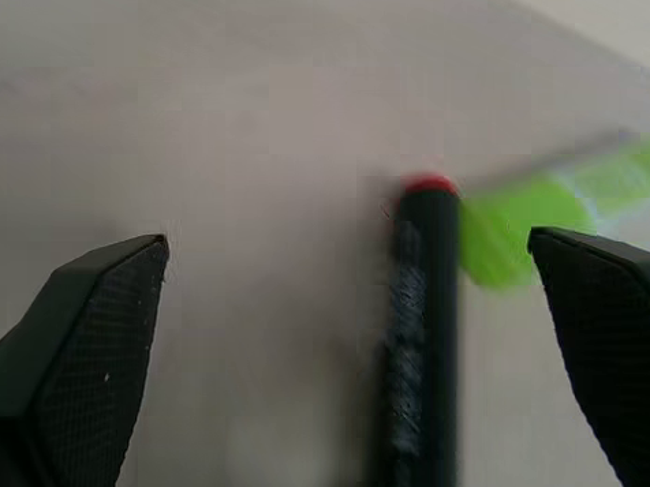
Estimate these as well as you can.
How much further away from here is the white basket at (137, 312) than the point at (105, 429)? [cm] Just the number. White basket not visible.
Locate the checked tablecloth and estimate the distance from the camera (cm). No checked tablecloth visible.
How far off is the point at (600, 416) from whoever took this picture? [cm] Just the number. 8.2
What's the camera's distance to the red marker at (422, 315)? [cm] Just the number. 12.5
